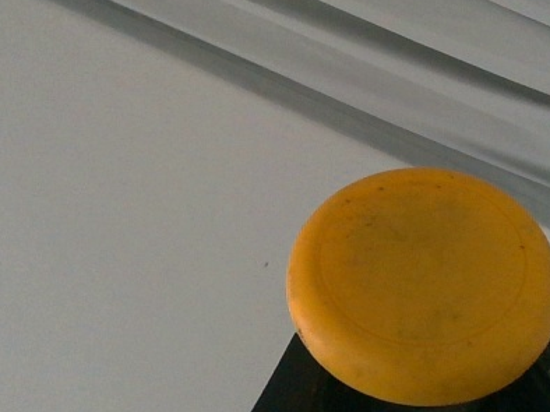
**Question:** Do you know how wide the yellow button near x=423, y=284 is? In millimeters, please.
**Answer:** 33

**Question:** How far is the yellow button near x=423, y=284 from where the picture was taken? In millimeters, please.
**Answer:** 70

